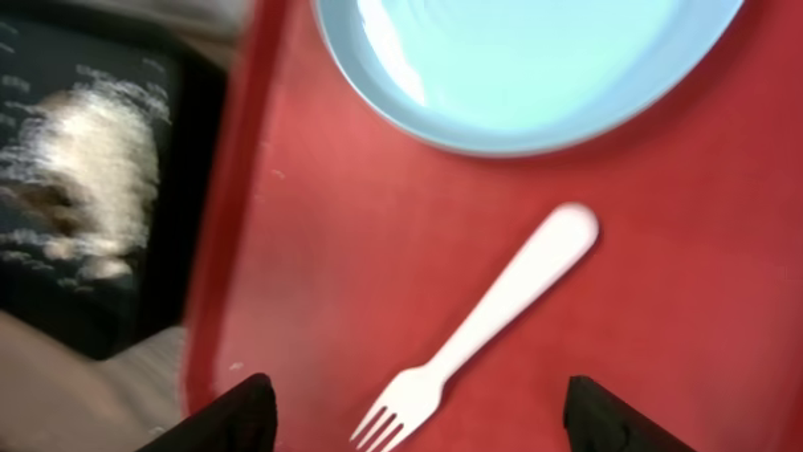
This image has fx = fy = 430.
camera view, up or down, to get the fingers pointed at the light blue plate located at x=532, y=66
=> Looks like up.
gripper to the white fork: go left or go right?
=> Confirmed: right.
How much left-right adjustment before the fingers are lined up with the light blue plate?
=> 5.0 cm to the right.
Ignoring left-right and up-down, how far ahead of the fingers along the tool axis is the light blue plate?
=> Roughly 13.9 cm.
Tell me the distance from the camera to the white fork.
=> Around 20.2 cm.
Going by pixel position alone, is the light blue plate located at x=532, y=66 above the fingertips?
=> Yes.
